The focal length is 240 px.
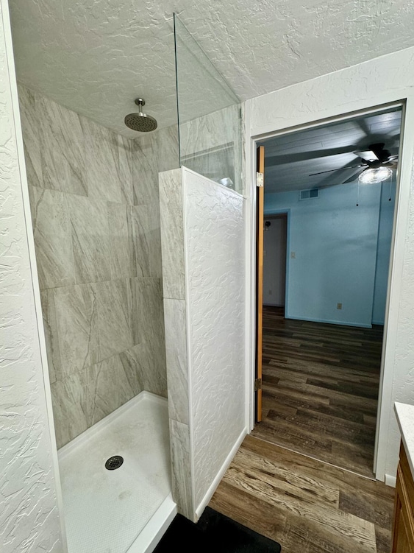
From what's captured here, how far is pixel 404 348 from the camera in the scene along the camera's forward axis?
1.36 meters

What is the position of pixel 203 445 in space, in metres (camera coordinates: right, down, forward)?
(-0.02, 0.91, 1.26)

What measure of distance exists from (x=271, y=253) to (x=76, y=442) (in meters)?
5.43

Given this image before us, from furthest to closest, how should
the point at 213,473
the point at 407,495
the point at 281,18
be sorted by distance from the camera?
the point at 213,473
the point at 281,18
the point at 407,495

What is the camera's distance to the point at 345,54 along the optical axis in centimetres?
128

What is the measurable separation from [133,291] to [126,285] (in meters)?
0.10

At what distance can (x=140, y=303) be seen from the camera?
2237mm

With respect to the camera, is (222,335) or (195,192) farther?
(222,335)

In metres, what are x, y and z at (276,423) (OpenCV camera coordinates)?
(0.58, 1.23, 1.98)

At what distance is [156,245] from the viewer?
213 centimetres

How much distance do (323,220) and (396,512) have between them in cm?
435

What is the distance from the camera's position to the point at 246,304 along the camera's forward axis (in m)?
1.78

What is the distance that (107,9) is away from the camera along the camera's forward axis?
1010 mm

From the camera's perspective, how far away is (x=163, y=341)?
2144 millimetres

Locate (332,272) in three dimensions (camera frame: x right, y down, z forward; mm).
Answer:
(2300, -70, 4469)

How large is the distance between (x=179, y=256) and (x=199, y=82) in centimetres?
90

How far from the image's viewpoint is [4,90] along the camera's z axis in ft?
1.78

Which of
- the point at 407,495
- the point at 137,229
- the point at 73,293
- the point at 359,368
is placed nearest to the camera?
the point at 407,495

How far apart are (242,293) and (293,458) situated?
119cm

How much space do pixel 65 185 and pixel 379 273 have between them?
4.65 meters

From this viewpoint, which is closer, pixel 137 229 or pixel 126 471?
pixel 126 471

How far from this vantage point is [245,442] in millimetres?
1792

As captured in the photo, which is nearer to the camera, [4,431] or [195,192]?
[4,431]
